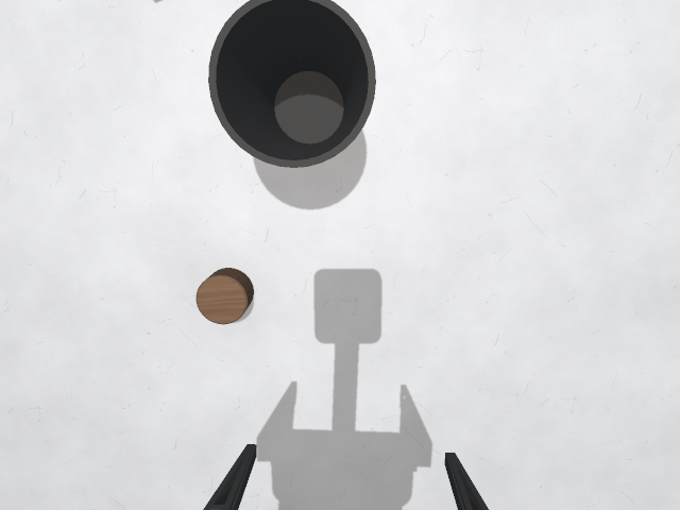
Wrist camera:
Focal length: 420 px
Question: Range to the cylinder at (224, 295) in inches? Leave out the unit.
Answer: 10.0

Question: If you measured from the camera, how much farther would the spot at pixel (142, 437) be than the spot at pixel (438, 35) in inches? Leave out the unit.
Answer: 2.3

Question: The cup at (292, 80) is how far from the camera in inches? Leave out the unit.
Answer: 9.6

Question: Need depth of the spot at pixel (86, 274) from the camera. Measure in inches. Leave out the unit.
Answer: 10.8

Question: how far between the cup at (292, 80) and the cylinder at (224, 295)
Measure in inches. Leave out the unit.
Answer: 5.3

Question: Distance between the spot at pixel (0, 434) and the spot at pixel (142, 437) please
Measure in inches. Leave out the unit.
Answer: 4.0

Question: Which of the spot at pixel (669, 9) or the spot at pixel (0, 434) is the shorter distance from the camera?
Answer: spot at pixel (669, 9)

